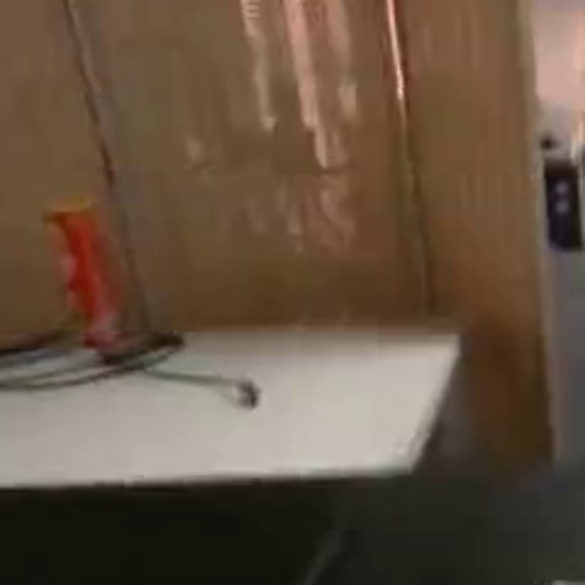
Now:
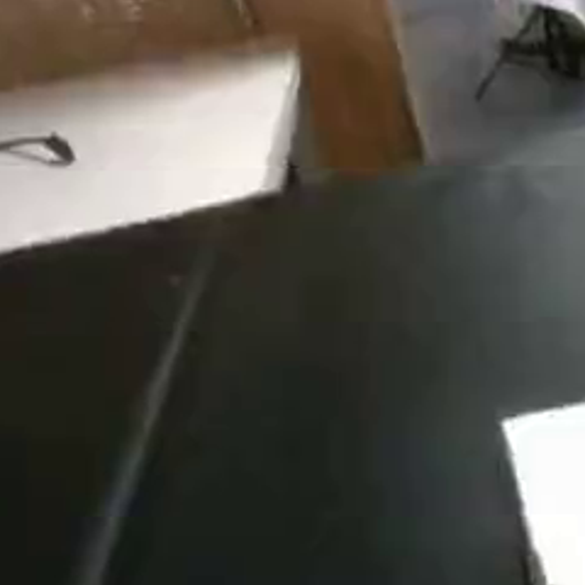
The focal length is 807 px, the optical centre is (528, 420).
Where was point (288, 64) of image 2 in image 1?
[451, 344]
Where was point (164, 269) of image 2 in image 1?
[308, 522]
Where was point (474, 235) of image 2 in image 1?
[575, 544]
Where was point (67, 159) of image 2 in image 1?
[253, 402]
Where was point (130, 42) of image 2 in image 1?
[328, 305]
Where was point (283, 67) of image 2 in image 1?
[447, 346]
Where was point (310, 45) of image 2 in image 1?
[472, 328]
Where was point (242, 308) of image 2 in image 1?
[364, 574]
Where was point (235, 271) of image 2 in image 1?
[365, 537]
